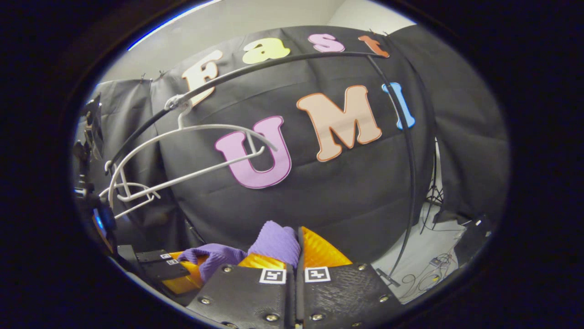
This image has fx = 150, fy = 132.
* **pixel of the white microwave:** not in frame
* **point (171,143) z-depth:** 47.3 cm
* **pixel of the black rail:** (282,61)
